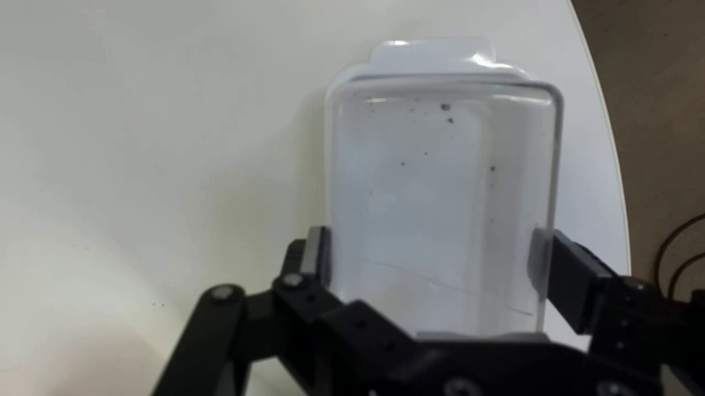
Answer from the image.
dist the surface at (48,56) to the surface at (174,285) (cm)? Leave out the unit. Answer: 15.6
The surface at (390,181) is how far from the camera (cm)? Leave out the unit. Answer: 22.3
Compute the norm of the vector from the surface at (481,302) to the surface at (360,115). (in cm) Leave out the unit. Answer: 12.4
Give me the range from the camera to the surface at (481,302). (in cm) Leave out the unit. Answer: 22.6
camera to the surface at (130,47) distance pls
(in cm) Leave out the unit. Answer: 23.1
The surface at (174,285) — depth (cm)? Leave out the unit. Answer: 26.0
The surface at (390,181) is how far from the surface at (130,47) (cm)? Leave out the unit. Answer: 16.7
